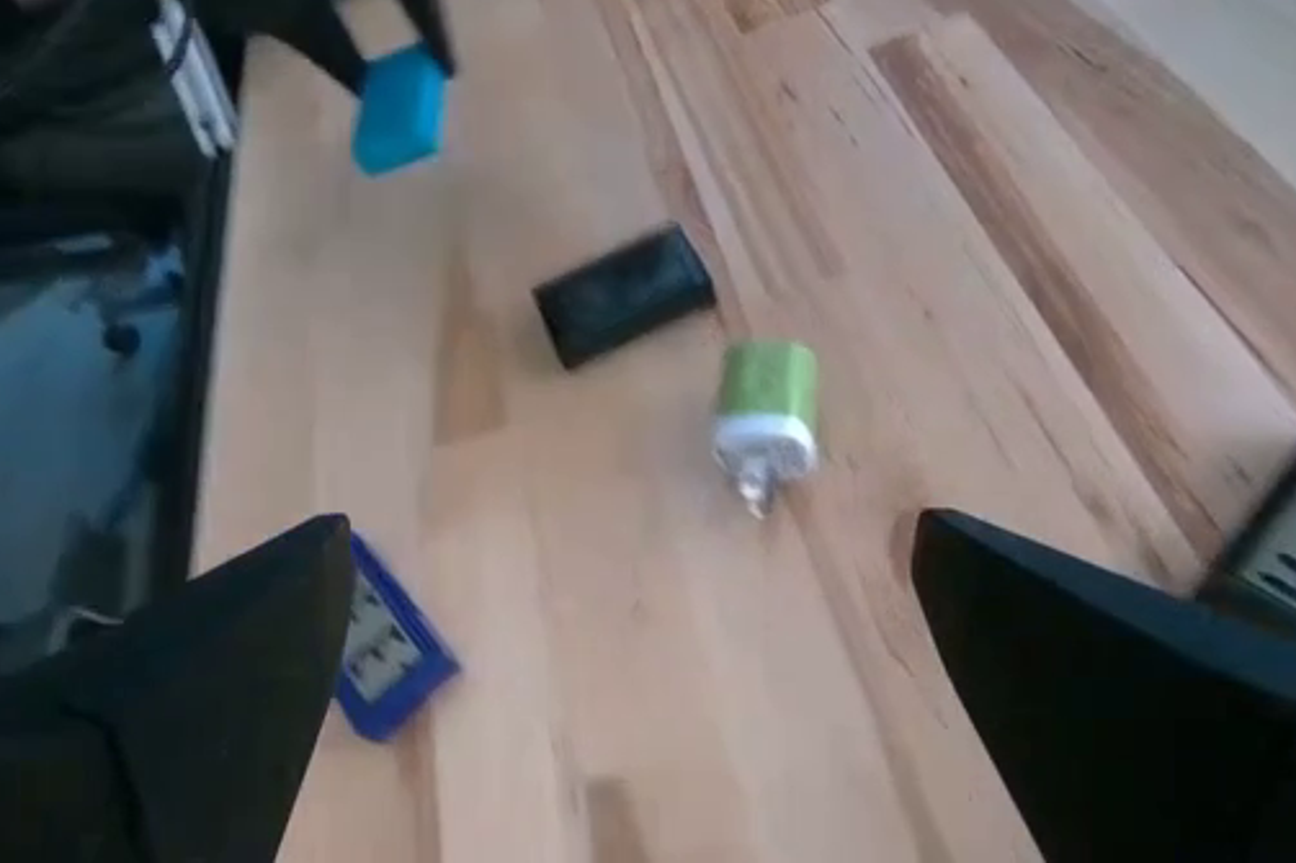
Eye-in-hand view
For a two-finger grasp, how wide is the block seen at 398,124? 3.5 cm.
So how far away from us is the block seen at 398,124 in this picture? 34.4 cm.
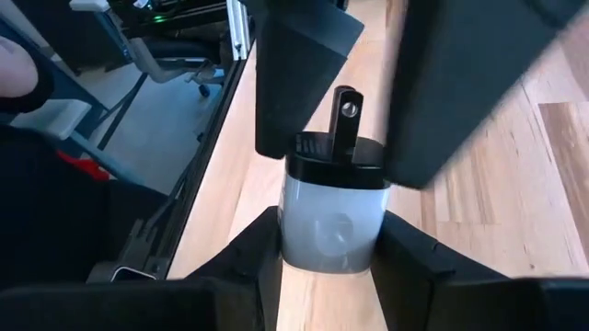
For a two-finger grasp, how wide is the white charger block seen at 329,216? 2.8 cm.
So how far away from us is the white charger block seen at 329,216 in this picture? 7.9 cm.
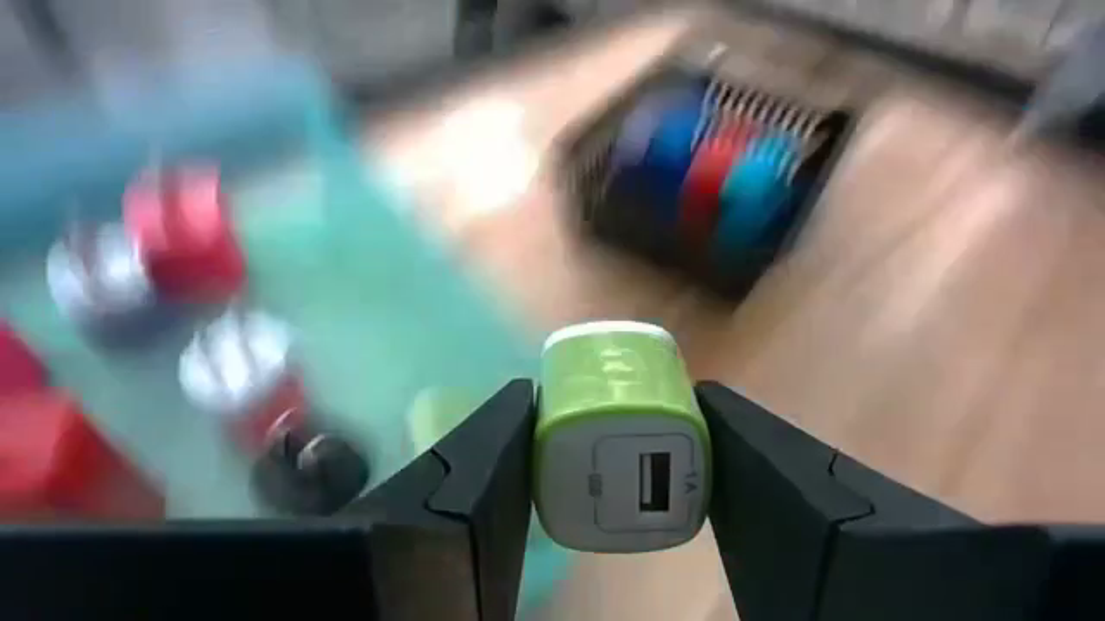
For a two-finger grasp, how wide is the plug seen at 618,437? 2.5 cm.
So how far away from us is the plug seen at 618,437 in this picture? 8.3 cm.
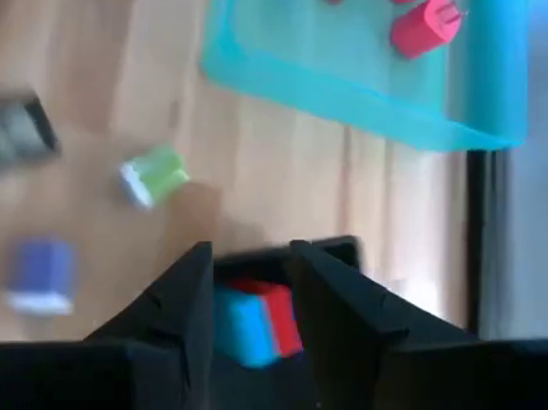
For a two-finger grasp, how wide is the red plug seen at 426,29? 3.6 cm.
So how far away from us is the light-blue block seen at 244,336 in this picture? 20.8 cm.
